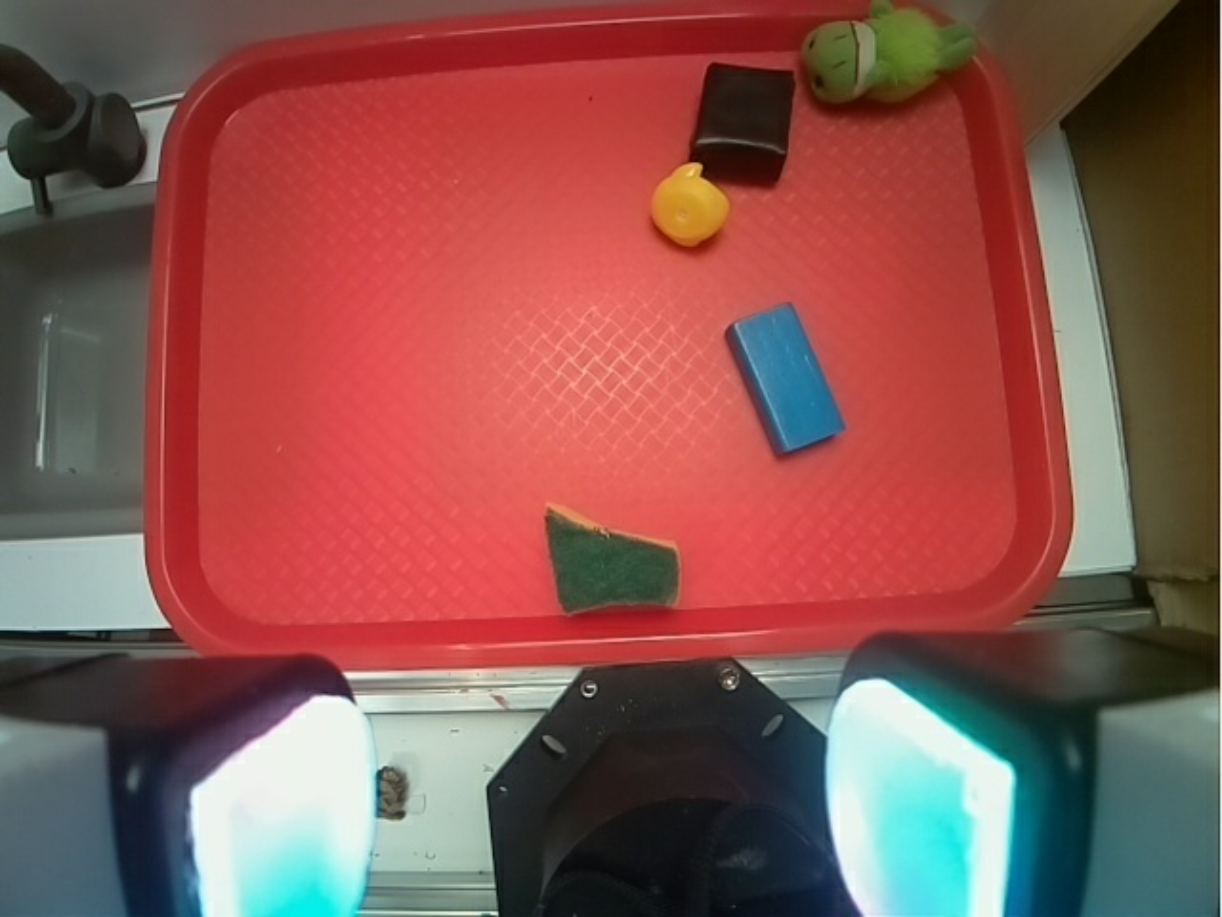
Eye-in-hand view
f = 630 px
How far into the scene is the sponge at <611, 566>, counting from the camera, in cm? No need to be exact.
26 cm.
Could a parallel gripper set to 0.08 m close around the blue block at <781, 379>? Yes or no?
Yes.
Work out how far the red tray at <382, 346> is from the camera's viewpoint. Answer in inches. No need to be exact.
12 in.
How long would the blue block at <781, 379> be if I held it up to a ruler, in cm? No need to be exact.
6 cm.
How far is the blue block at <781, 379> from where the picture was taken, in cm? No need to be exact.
27 cm.
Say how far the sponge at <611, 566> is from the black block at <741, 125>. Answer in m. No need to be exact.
0.20 m.
